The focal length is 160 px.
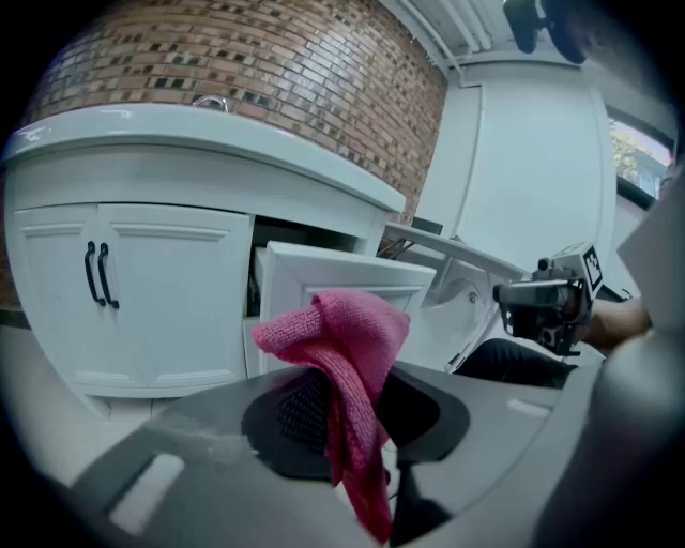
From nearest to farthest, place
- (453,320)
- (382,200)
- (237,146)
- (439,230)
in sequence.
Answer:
(237,146) → (382,200) → (453,320) → (439,230)

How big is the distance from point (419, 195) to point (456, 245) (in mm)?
916

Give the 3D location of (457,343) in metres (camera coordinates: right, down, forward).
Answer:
(0.499, 0.291, 0.605)

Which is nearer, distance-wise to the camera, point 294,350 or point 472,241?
point 294,350

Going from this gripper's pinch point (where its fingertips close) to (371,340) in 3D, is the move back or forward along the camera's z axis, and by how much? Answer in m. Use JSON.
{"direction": "back", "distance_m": 0.027}

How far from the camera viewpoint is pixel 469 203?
91.3cm

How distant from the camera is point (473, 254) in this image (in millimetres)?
470

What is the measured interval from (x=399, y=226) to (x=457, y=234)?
2.049 ft

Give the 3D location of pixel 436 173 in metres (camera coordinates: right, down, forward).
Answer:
(0.741, -0.846, 1.083)

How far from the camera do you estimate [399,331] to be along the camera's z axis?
0.09m

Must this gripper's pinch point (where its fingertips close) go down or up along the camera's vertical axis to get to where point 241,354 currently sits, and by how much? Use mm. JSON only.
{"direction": "down", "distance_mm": 140}

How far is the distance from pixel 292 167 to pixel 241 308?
0.30 meters

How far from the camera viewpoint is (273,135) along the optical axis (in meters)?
0.19

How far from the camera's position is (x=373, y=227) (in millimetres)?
429

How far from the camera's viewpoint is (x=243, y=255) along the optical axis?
0.28 m

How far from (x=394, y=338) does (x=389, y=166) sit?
1145 mm

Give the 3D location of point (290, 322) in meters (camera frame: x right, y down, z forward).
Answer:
(-0.029, 0.024, 0.082)

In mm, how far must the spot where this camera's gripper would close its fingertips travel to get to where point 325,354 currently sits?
33

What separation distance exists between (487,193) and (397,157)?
664 millimetres

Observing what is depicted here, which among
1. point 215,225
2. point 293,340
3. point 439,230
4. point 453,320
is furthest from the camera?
point 439,230

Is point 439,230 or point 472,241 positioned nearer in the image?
point 439,230

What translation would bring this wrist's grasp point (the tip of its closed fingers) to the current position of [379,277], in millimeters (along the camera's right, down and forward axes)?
(33, -53, 82)

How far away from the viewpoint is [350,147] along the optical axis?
0.72 meters

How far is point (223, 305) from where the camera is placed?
0.28 meters

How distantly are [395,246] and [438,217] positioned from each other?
431mm

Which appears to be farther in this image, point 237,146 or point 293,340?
point 237,146

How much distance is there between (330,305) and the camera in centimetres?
8.7
